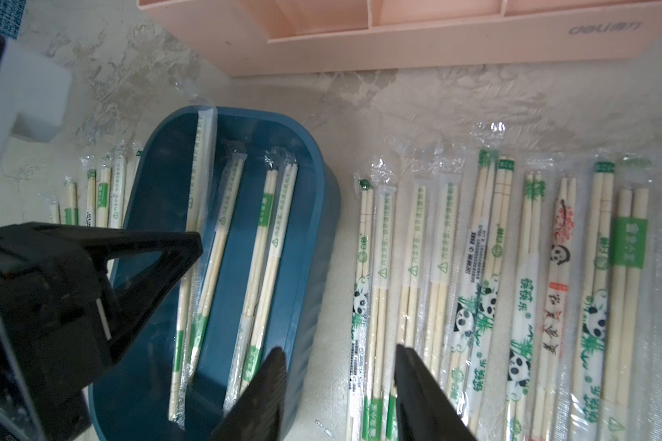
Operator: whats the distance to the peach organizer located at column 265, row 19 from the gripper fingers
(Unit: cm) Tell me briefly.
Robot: Roughly 22.3cm.
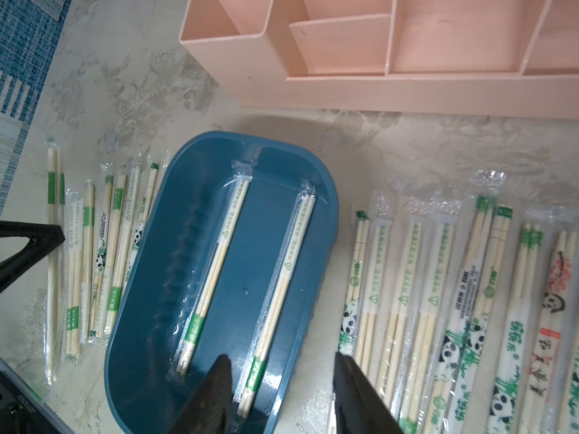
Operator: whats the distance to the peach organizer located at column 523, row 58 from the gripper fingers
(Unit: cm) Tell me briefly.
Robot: Roughly 21.9cm.
